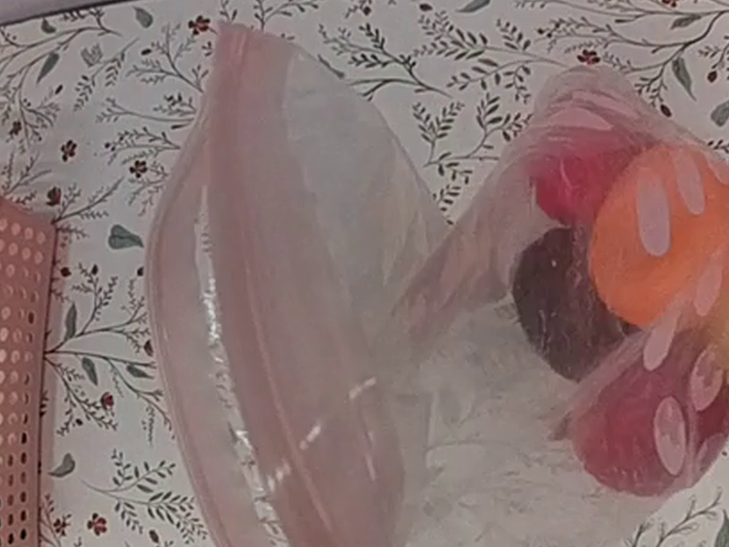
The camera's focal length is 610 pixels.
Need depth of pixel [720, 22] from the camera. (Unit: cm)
Estimated at 38.1 cm.
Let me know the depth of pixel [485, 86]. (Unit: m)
Pixel [485, 86] sits about 0.400 m away.
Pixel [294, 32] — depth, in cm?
Around 42.9 cm.
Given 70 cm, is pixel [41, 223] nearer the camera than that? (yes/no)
yes
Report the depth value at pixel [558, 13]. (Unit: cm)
40.1 cm from the camera.
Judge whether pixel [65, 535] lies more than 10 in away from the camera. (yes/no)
yes
